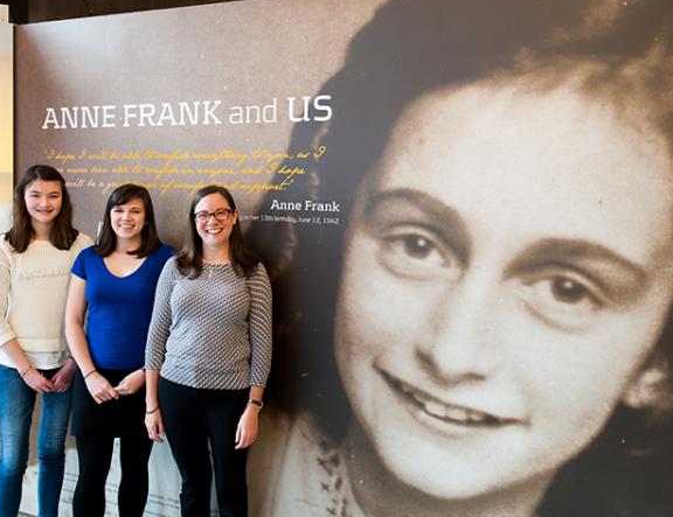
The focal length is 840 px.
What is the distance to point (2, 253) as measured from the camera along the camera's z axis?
291 cm

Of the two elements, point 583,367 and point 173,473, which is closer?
point 583,367

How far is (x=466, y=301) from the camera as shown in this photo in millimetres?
2570

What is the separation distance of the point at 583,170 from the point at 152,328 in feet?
4.71

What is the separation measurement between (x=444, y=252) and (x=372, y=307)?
1.03 feet

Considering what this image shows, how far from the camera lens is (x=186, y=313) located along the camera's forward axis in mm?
2675

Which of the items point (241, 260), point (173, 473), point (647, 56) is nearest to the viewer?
point (647, 56)

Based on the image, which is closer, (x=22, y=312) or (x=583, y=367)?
(x=583, y=367)

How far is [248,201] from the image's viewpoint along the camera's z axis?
9.74ft

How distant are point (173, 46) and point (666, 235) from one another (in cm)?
182

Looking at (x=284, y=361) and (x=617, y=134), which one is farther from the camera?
(x=284, y=361)

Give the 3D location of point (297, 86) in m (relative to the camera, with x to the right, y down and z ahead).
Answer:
(-0.13, -0.58, 2.81)

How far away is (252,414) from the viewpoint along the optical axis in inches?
107

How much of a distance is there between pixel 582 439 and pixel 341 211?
103 cm

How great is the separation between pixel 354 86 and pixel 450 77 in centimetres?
33

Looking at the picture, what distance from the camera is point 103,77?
127 inches

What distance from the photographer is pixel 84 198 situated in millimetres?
3331

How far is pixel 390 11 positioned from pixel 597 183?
84cm

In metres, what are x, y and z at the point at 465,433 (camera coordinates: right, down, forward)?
(0.40, 0.55, 2.62)

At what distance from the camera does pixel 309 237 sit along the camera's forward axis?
2858mm

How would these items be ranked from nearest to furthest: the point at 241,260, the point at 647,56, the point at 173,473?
the point at 647,56, the point at 241,260, the point at 173,473

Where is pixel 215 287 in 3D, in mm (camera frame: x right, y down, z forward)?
(-385, 93, 2672)

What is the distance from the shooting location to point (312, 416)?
115 inches
